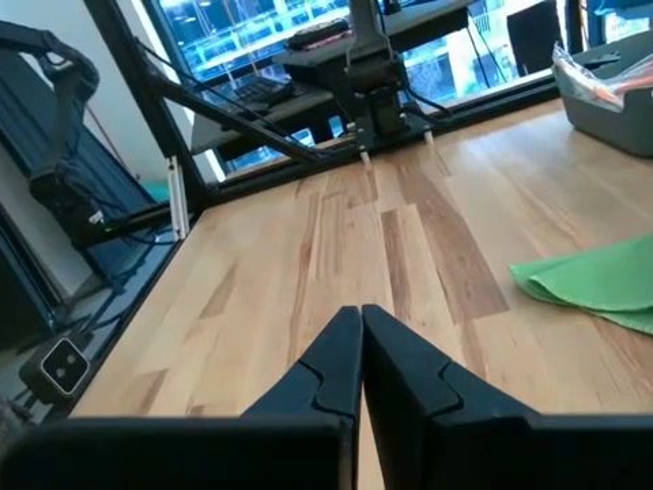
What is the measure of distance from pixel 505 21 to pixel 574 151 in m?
3.307

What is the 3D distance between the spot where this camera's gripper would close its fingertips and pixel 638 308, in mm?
263

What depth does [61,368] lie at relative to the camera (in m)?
0.420

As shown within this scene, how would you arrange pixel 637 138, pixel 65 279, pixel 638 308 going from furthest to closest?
pixel 65 279, pixel 637 138, pixel 638 308

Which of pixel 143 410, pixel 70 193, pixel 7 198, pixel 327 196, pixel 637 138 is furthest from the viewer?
pixel 7 198

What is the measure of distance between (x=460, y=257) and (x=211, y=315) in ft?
0.877

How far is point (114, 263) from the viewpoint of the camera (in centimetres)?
308.2

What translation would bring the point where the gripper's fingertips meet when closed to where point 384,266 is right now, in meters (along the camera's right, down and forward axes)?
(0.049, 0.003, 0.339)

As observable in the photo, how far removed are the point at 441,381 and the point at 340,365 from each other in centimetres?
1.6

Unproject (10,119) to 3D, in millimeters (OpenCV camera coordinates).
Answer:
(-1741, -692, 2385)

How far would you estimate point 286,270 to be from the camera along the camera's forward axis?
509 mm

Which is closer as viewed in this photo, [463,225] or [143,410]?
[143,410]

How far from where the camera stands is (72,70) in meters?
0.753

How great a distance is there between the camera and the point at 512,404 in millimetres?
60

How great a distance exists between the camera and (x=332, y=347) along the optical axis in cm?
8.0

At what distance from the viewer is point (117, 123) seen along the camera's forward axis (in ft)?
10.885

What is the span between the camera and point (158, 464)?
3.5 cm

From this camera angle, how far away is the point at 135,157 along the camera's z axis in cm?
343.2

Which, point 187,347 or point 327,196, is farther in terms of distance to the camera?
point 327,196

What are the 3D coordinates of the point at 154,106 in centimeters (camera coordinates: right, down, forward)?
(-28.1, -22.6, 71.4)

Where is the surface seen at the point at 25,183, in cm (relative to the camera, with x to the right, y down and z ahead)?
(-185.5, -38.1, 267.4)

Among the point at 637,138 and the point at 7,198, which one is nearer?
the point at 637,138

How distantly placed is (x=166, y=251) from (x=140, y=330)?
211mm

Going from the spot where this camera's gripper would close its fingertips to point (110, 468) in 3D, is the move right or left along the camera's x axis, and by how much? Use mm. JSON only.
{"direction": "left", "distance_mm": 27}

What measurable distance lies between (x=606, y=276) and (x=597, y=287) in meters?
0.013

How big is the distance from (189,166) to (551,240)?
23.47 inches

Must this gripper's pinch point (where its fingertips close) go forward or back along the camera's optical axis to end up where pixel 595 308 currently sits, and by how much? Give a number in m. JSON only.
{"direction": "forward", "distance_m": 0.194}
